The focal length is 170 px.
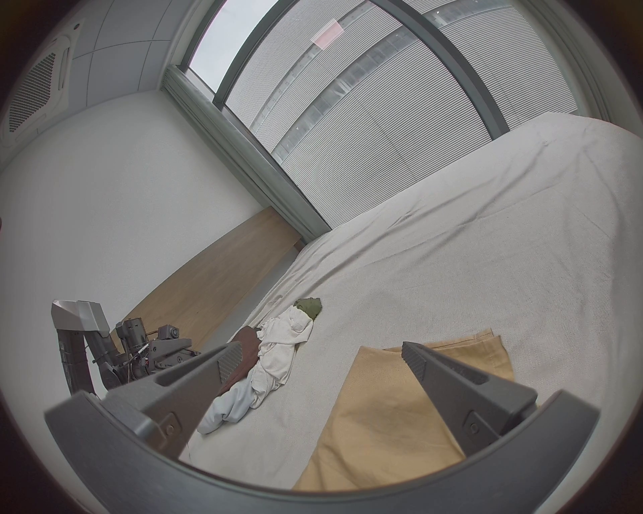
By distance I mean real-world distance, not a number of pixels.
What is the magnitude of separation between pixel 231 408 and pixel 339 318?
0.369m

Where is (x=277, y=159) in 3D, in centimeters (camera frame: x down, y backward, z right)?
(-80.7, -128.8, -35.5)

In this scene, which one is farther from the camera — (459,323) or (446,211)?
(446,211)

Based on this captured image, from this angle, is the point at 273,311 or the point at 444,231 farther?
the point at 273,311

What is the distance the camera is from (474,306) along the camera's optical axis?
7.75 inches

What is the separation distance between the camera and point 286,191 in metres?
1.274

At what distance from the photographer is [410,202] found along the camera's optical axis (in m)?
0.688

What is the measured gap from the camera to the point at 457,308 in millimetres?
217

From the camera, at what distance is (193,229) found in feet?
3.221

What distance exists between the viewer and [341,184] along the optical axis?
1193 millimetres

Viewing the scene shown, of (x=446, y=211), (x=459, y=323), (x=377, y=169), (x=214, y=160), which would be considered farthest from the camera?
(x=214, y=160)

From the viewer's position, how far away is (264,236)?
4.181 ft

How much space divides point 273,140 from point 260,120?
0.710 ft

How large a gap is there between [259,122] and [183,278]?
4.224ft

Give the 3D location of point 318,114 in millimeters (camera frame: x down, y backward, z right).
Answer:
(-968, -965, -14)

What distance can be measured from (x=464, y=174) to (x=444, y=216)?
1.011 feet

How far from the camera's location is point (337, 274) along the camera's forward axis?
0.622 m

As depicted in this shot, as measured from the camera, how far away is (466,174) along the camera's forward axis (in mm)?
497

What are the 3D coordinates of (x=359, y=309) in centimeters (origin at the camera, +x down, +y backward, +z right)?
(12.0, -39.2, 9.1)

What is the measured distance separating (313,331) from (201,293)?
0.768m

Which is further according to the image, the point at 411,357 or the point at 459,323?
the point at 459,323

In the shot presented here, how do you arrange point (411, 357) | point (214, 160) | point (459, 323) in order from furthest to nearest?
1. point (214, 160)
2. point (459, 323)
3. point (411, 357)

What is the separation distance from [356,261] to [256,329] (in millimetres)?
464
